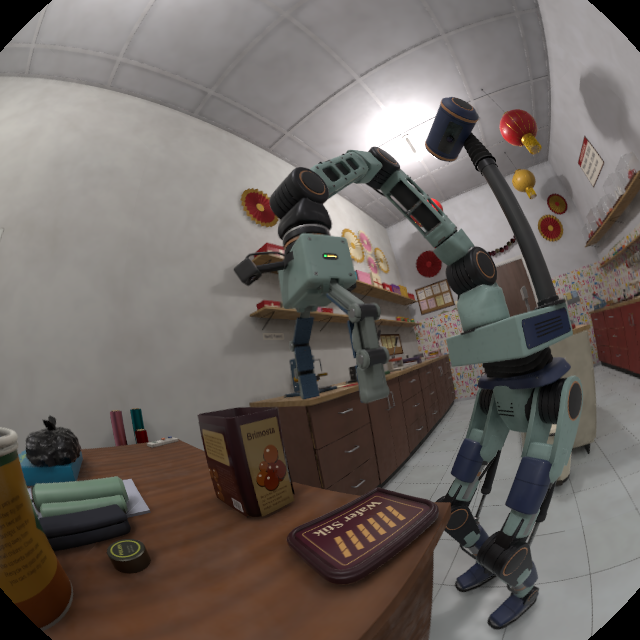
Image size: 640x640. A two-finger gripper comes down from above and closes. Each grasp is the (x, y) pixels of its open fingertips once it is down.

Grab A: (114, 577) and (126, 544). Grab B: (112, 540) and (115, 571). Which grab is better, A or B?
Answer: A

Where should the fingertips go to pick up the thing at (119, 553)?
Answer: [[105, 566], [156, 552]]

